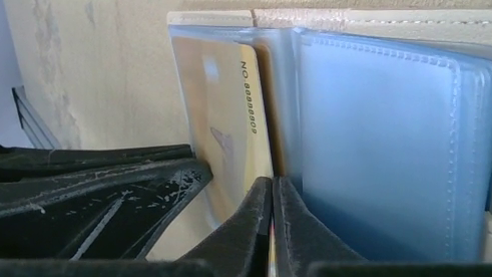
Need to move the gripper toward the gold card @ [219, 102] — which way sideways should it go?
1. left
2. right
1
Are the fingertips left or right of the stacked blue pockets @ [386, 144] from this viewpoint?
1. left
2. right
1
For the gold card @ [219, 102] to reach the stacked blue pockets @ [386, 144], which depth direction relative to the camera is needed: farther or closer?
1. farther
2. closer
2
